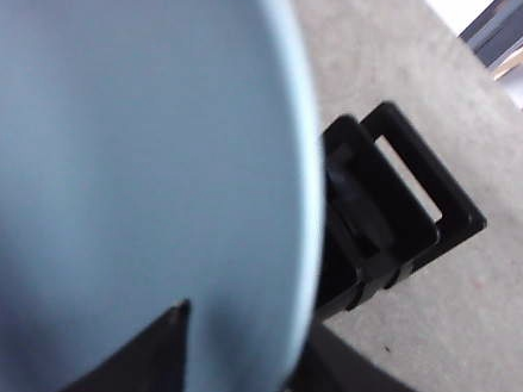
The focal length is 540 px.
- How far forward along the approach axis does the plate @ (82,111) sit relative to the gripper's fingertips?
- About 2.1 inches.
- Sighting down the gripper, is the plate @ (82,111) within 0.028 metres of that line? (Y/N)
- N
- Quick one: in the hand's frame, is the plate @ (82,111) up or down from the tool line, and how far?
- Up: 1.6 inches.
